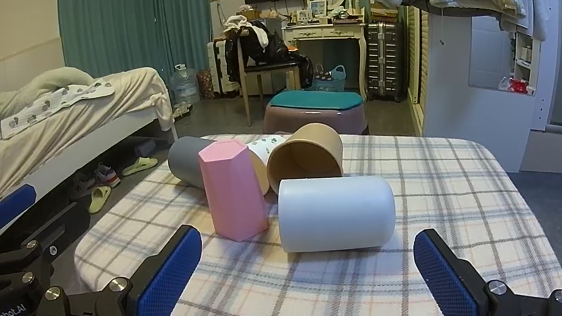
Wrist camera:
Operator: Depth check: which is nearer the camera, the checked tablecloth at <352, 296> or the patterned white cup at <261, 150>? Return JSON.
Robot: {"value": "checked tablecloth"}
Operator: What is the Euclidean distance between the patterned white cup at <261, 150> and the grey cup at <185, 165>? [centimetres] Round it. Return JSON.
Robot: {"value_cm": 12}
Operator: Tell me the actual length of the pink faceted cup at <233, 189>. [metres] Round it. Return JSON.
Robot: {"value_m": 0.11}
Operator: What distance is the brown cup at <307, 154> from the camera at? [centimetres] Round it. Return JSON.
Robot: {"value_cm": 36}
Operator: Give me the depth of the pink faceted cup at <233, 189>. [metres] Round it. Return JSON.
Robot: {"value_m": 0.25}
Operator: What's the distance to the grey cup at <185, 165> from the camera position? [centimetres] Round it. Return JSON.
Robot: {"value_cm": 34}
